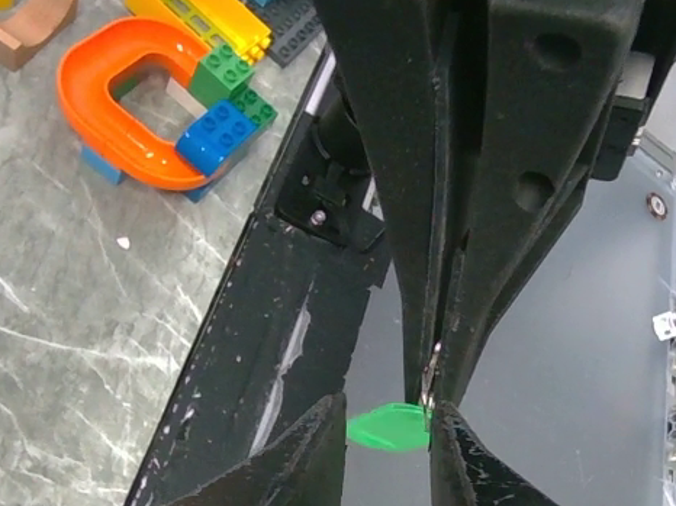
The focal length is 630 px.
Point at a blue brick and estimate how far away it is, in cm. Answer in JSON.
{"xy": [221, 132], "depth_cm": 45.8}
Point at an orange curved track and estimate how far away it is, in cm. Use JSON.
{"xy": [135, 42], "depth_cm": 46.7}
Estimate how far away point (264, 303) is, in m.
0.495
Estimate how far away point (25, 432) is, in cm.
38.5
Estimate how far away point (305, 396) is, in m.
0.485
